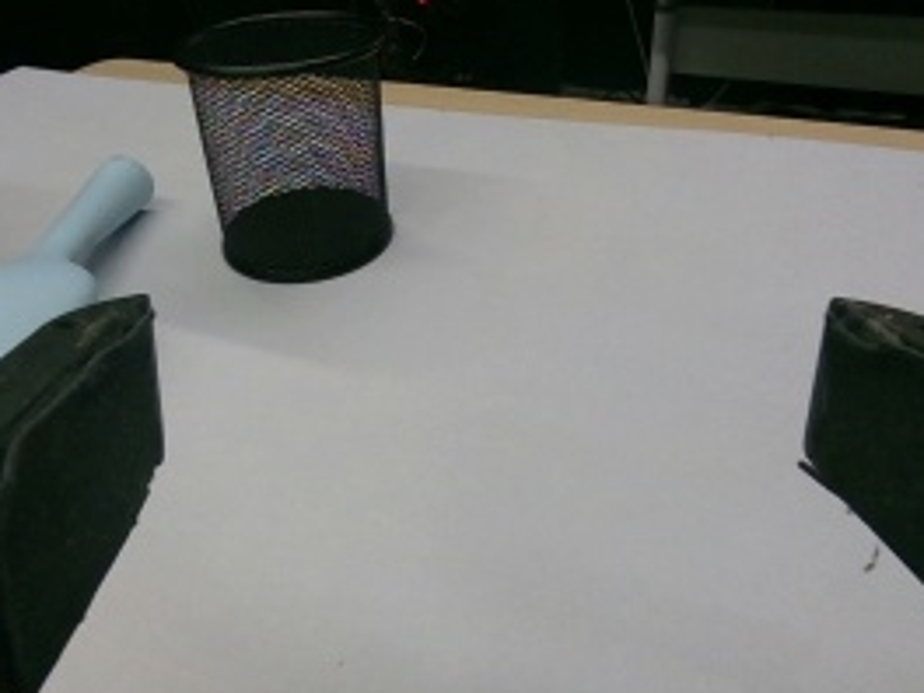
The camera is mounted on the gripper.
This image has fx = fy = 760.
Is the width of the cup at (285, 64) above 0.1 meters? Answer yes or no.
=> No.
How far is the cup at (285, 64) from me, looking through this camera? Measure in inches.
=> 11.4 inches.
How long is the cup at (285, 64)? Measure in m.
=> 0.123 meters.
